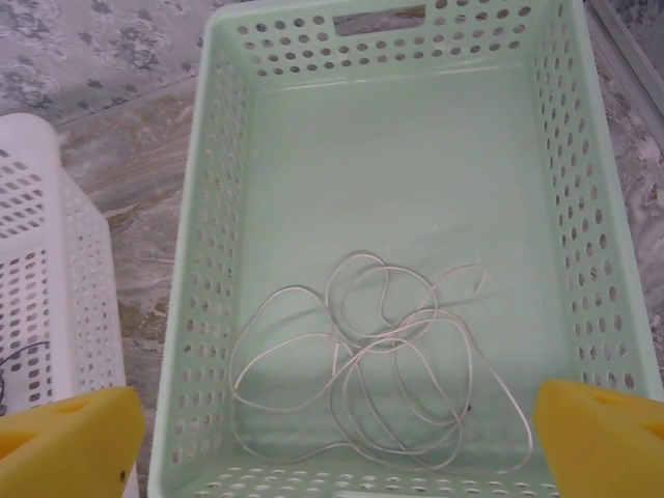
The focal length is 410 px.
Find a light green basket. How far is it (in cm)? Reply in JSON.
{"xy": [441, 144], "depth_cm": 32.5}
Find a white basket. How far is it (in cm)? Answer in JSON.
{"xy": [58, 300], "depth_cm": 22.6}
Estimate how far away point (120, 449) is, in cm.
8.6
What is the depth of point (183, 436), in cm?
23.4
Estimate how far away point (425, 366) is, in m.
0.280
